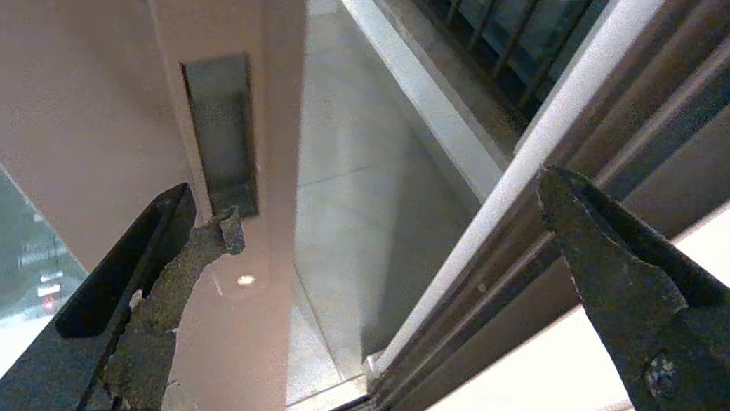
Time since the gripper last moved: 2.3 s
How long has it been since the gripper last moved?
2.3 s
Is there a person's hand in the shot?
No, none visible.
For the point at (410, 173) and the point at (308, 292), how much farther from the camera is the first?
Roughly 0.204 m
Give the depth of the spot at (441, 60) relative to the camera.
Roughly 1.119 m
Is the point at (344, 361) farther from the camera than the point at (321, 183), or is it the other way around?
The point at (321, 183)
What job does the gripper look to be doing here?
It seems to be opening or closing a sliding door.
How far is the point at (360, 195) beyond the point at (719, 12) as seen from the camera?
Roughly 0.937 m
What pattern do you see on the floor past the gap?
It has thin straight lines between large, pale grey tiles.
